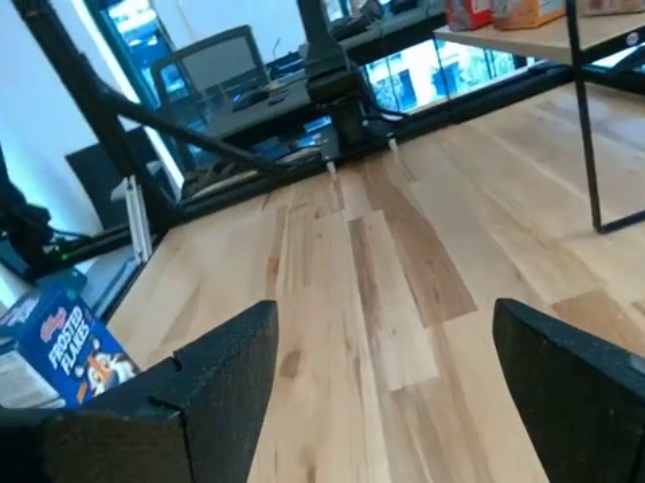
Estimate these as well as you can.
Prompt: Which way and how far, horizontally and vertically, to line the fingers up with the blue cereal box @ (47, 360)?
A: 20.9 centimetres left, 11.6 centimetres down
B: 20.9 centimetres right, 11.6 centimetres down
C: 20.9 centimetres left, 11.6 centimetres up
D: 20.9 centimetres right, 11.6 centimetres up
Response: A: 20.9 centimetres left, 11.6 centimetres down

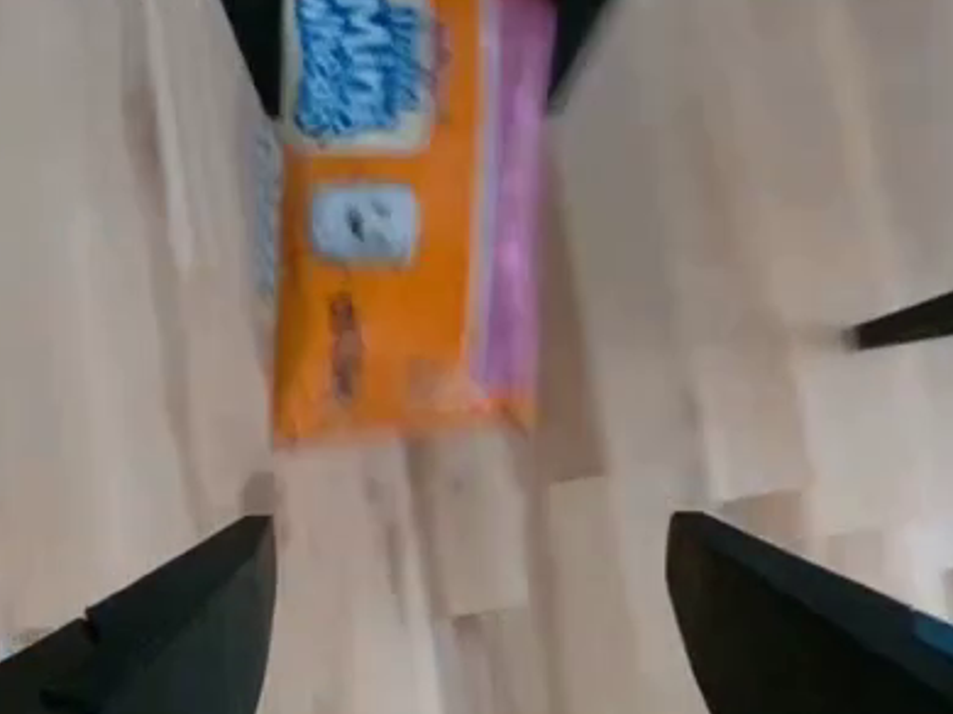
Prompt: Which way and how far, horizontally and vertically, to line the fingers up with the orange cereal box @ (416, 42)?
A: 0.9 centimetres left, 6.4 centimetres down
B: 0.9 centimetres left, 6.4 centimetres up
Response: B: 0.9 centimetres left, 6.4 centimetres up

